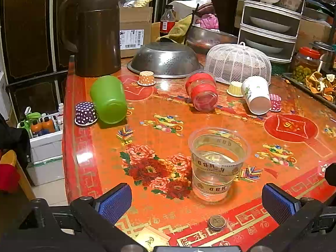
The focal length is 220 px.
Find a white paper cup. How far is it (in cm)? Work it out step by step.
Location: (256, 99)
Endpoints: (243, 97), (269, 93)
Size in the image = √((269 − 243)² + (97 − 93)²) = 26 px
True size ≈ 6.0 cm
Distance = focal length × true size / size in the image = 220 × 6.0 / 26 = 50.8 cm
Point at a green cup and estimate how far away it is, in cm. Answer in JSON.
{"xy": [107, 99], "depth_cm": 37.0}
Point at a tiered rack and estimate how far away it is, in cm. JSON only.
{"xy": [275, 0], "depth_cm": 64.6}
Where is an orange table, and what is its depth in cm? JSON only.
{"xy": [299, 171], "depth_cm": 35.9}
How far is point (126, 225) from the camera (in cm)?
24.0
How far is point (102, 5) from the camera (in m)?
0.504
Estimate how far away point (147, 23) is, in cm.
73.5
